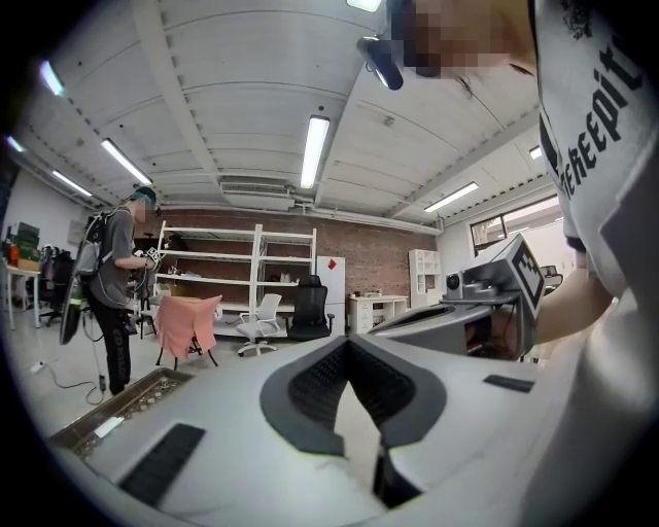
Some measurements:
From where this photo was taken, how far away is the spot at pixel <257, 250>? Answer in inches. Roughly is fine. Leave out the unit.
90

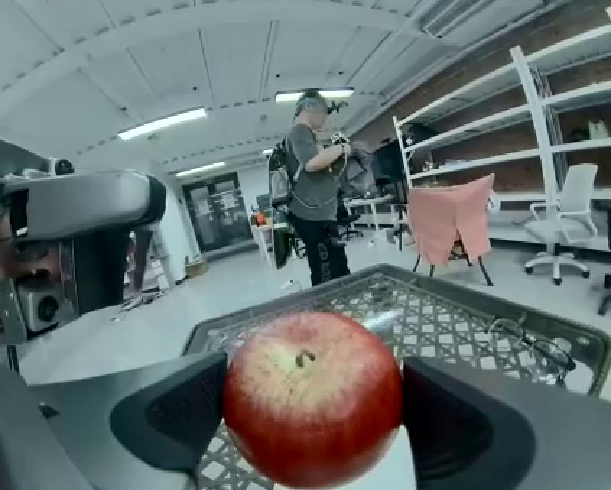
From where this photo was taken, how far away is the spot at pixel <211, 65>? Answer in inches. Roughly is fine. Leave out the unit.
82

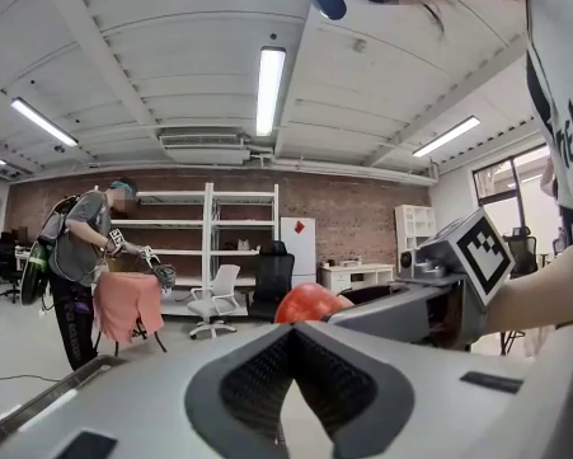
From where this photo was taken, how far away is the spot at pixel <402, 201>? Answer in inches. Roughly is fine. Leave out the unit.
147

